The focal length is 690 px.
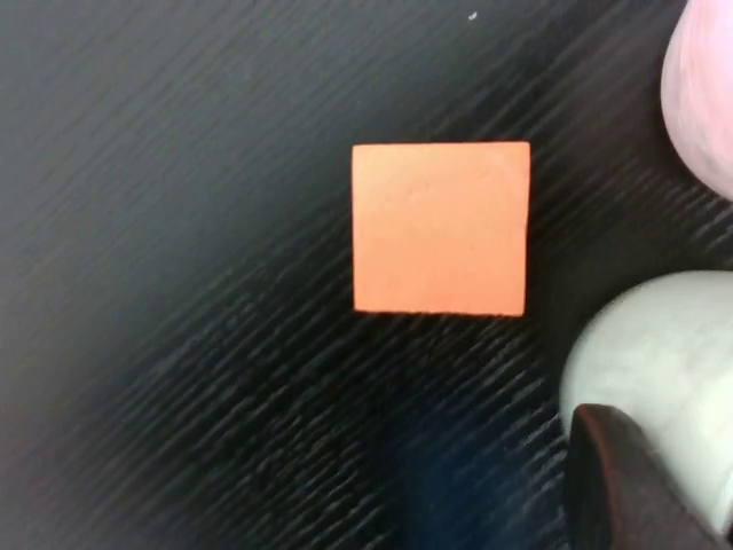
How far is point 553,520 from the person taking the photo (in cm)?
19.9

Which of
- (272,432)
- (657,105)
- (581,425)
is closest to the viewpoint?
(581,425)

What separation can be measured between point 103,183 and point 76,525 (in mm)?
111

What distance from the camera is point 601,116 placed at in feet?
0.616

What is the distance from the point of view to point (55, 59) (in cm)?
21.7

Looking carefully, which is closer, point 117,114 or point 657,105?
point 657,105

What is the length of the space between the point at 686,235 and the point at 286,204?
112mm

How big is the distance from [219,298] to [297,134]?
0.181 ft

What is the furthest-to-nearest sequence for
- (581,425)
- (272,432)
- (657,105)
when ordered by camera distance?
(272,432), (657,105), (581,425)

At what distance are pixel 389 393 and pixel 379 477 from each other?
2.5cm

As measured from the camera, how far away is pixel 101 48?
21.4 cm

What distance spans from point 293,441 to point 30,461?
9.0 centimetres

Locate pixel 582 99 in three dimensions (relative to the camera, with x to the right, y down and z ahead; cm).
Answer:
(5.7, -4.9, 18.8)

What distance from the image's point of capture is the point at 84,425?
225mm

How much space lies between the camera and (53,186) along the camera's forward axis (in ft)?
0.724

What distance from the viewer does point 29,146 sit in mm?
221

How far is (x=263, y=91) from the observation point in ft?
0.676

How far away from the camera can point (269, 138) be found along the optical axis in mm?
207

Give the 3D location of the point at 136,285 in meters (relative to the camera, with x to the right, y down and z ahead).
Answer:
(-0.073, 0.001, 0.219)

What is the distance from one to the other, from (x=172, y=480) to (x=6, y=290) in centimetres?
8.1

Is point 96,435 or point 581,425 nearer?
point 581,425

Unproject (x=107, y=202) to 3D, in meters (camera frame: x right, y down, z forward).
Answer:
(-0.081, -0.025, 0.218)

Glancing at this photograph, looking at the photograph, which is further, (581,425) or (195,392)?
(195,392)
